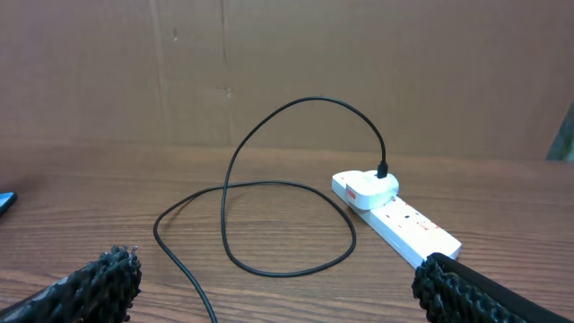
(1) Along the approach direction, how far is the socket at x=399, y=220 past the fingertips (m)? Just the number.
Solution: 0.231
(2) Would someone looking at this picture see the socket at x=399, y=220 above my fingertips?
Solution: yes
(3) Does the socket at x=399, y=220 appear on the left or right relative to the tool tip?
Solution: right
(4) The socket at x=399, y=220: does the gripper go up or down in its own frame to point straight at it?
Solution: down
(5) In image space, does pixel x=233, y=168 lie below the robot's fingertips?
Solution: no
